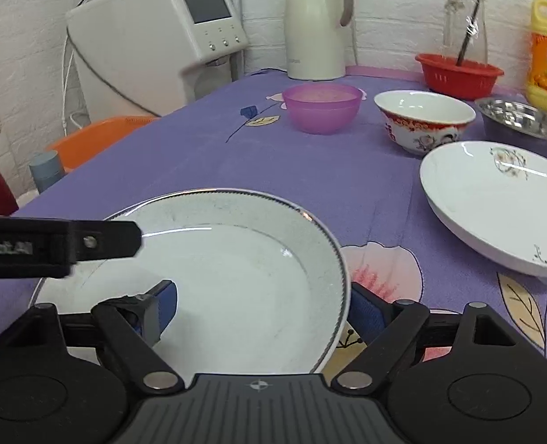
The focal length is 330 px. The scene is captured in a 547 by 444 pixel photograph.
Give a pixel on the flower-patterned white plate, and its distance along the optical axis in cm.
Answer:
[513, 207], 23.1 cm

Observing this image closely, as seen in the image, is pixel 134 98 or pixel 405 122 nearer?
pixel 405 122

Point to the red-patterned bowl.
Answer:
(424,118)

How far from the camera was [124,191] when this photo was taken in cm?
30.3

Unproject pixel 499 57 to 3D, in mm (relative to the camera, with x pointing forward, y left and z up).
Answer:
(541, -510, 354)

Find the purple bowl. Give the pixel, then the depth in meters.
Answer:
[322,105], 0.347 meters

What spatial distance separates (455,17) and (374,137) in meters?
0.347

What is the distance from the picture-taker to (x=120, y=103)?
0.760m

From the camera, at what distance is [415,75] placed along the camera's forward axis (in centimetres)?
63.5

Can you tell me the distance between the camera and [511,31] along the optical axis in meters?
0.492

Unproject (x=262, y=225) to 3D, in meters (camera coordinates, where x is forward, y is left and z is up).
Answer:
(0.171, 0.006, -0.002)

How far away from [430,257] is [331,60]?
545 mm

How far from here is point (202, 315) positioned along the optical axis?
0.142 meters

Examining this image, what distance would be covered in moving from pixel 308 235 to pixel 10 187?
0.941m

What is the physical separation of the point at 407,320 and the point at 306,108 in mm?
314

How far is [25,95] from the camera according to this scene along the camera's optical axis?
27.16 inches

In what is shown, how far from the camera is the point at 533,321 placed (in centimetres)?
14.6

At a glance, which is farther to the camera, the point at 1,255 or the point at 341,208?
the point at 341,208

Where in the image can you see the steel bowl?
[527,126]

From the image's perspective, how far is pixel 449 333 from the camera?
0.268 ft
